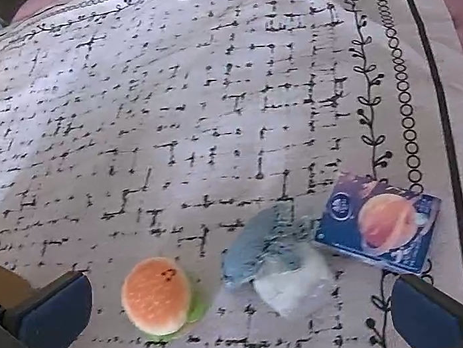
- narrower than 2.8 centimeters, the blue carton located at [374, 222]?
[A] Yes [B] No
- [B]
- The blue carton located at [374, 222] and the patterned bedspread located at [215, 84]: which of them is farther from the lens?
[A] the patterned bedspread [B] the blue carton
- [A]
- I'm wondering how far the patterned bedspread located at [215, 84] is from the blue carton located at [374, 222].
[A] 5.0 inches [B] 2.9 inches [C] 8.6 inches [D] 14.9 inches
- [C]
